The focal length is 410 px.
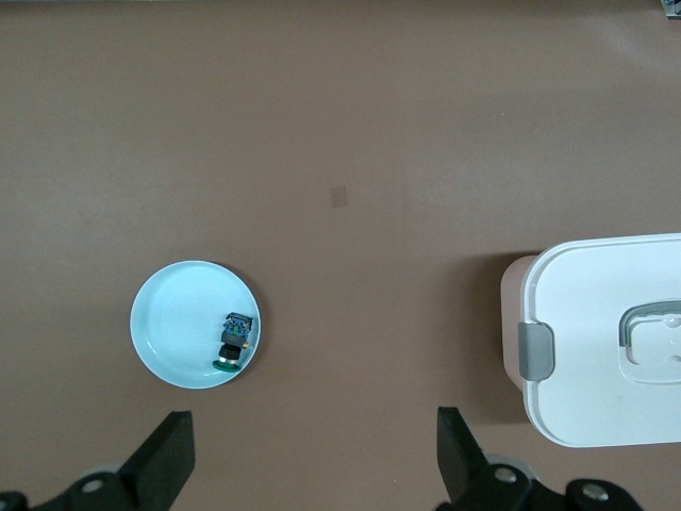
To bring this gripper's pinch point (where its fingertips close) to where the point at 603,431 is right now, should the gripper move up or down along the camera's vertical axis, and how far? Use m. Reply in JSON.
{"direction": "down", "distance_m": 0.131}

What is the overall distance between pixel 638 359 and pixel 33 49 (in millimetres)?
872

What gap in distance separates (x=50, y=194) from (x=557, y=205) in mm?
734

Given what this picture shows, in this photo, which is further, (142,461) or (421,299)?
(421,299)

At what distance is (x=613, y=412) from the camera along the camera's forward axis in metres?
0.459

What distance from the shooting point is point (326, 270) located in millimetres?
600

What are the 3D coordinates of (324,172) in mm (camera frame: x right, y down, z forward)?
(-29, -125, 591)

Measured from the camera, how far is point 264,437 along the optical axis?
24.14 inches

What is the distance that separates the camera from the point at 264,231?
0.595 meters

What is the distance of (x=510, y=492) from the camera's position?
9.6 cm

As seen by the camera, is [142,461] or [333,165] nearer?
[142,461]

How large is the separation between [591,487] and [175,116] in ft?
2.058

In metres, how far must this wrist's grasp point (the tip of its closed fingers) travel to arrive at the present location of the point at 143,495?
0.068

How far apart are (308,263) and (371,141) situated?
0.198 m

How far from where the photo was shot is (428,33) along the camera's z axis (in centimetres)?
58.2

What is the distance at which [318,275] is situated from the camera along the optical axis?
600 millimetres

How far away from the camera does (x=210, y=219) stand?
593 millimetres

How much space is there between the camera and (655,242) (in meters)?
0.446

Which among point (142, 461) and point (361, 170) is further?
point (361, 170)

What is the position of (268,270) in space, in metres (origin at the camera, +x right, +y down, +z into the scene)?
(-0.109, 0.015, 0.599)

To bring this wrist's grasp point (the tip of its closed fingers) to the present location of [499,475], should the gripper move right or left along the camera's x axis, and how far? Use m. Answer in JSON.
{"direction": "right", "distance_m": 0.049}

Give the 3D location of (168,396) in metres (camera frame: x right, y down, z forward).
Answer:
(-0.260, 0.202, 0.608)

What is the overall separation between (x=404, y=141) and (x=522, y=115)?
175 mm

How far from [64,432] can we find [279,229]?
443mm

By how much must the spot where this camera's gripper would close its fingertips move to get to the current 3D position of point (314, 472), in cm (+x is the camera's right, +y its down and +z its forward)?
(-3.4, 25.6, 45.3)
